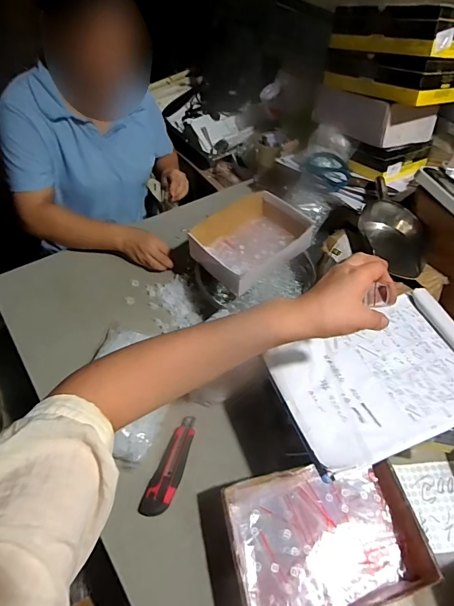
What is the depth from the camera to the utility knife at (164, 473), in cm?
62.3
